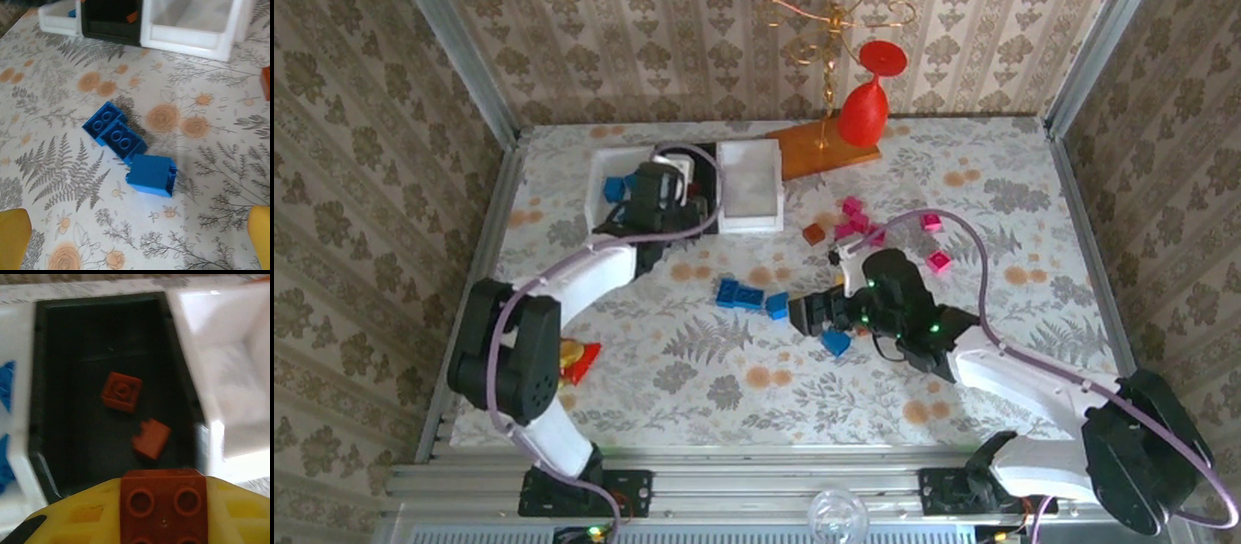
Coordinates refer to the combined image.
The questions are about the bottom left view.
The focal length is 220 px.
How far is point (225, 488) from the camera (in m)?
0.078
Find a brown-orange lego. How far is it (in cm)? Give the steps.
Pixel: (163, 491)
Opposite edges: (120, 506), (207, 506)
Size in pixels = 207 − 120 = 87 px
True size ≈ 2.9 cm
Depth = focal length × true size / size in pixels = 220 × 2.9 / 87 = 7.3 cm
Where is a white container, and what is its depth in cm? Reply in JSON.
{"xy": [18, 437], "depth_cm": 14.1}
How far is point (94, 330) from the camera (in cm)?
22.3
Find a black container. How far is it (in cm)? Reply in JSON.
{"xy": [40, 386], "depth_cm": 15.7}
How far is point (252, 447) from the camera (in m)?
0.229
